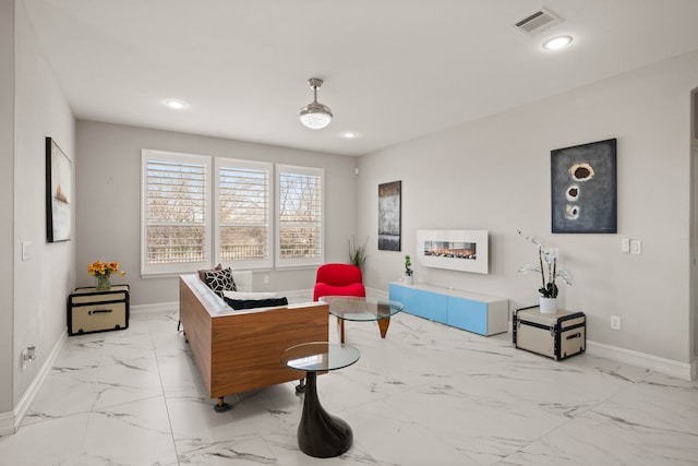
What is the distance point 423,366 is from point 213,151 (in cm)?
436

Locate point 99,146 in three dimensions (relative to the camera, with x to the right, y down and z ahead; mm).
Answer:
(-3330, -1151, 4793)

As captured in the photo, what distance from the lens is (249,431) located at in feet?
7.06

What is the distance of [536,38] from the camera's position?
8.83 feet

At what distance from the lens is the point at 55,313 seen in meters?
3.40

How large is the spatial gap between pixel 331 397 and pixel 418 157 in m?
3.99

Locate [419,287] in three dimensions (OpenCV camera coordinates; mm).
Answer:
(997, 773, 5086)

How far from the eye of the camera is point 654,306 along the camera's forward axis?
3100 millimetres

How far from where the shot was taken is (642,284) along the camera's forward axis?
3160 millimetres

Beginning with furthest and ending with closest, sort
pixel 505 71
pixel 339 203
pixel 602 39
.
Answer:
pixel 339 203 > pixel 505 71 > pixel 602 39

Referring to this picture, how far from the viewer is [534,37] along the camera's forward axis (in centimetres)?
268

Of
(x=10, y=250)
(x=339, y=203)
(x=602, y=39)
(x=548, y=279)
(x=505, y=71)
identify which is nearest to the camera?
(x=10, y=250)

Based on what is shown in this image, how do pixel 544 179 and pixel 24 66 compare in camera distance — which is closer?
pixel 24 66

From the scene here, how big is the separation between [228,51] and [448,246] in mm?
3523

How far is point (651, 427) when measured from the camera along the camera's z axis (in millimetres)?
2232

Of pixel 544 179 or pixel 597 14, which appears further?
pixel 544 179

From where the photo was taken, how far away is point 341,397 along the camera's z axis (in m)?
2.58

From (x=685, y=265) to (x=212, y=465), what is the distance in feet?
12.2

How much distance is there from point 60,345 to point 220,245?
2.39 m

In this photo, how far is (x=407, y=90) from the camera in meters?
3.68

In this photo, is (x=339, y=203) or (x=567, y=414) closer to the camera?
(x=567, y=414)

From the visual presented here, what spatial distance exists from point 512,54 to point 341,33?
1.41m

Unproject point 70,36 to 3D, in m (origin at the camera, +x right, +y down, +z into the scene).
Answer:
(-2.11, -1.49, 2.72)
